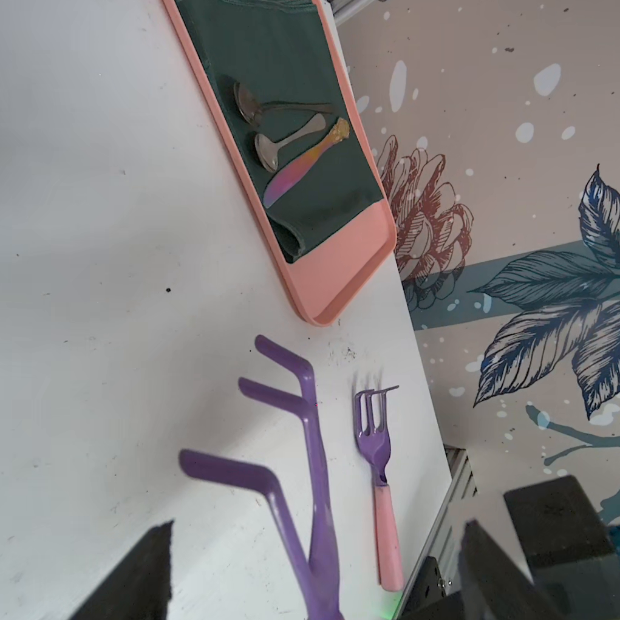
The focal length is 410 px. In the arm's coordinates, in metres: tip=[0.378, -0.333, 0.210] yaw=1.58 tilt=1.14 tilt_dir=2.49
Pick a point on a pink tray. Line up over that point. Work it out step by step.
Pink tray: at (325, 280)
Going straight down, the gripper lands at: (9, 496)
Offset right in the image ≈ 0.257 m
Offset up in the image ≈ 0.195 m
Image right, in the arm's axes = (cos(yaw), sin(yaw)) = (cos(1.58), sin(1.58)) = (-0.009, 1.000)
Image up, in the arm's axes = (-sin(yaw), cos(yaw)) = (-1.000, -0.009)
Move = offset right * image right + offset up * image up = 0.257 * (-0.009, 1.000) + 0.195 * (-1.000, -0.009) = (-0.197, 0.255) m
Goal = tip + move = (0.378, -0.333) + (-0.197, 0.255) = (0.181, -0.078) m
Distance to move = sqrt((-0.197)^2 + 0.255^2) = 0.322 m
Already lined up (within 0.02 m)? 0.322 >= 0.02, so no
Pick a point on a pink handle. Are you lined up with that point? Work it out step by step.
Pink handle: at (385, 518)
Going straight down, the gripper lands at: (9, 496)
Offset right in the image ≈ 0.370 m
Offset up in the image ≈ -0.042 m
Image right, in the arm's axes = (cos(yaw), sin(yaw)) = (cos(1.58), sin(1.58)) = (-0.009, 1.000)
Image up, in the arm's axes = (-sin(yaw), cos(yaw)) = (-1.000, -0.009)
Move = offset right * image right + offset up * image up = 0.370 * (-0.009, 1.000) + (-0.042) * (-1.000, -0.009) = (0.039, 0.370) m
Goal = tip + move = (0.378, -0.333) + (0.039, 0.370) = (0.417, 0.037) m
Distance to move = sqrt(0.039^2 + 0.370^2) = 0.372 m
Lined up (within 0.02 m)? 0.372 >= 0.02, so no
